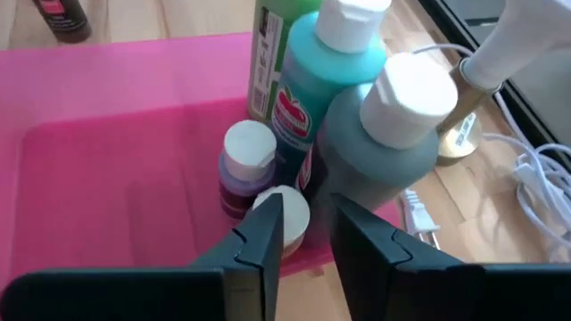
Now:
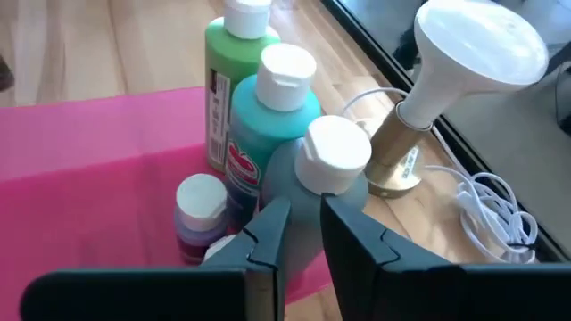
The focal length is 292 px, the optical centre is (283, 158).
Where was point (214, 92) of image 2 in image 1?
[263, 35]
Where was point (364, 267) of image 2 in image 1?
on the gripper
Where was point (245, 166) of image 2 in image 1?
[296, 115]
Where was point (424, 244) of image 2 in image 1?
[472, 216]
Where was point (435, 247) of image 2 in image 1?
[485, 220]
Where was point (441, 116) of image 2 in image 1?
[508, 80]
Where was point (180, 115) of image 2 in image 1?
[223, 63]
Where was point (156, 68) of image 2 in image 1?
[198, 15]
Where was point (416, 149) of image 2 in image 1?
[474, 114]
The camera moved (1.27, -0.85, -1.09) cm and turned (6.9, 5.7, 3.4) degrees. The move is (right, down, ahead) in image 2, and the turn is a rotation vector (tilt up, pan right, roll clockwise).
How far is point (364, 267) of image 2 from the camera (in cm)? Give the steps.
Same point in image 1: it moves with the camera, so can't triangulate
Estimated depth ≈ 6.7 cm
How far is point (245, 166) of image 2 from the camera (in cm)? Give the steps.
Same point in image 1: (296, 115)
Lens distortion: small
Without the rotation = (296, 115) rotated by (-6.9, -5.7, -3.4) degrees = (265, 151)
Disparity in x = 265 - 245 = 20 px
Pixels from centre = 265 - 283 = -18 px
Depth = (focal length * move right - pixels from centre * move ahead) / disparity = (292 * 1.27 - (-18) * (-1.09)) / 20 = (370.84 - 19.62) / 20 = 351.22 / 20 = 17.6 cm
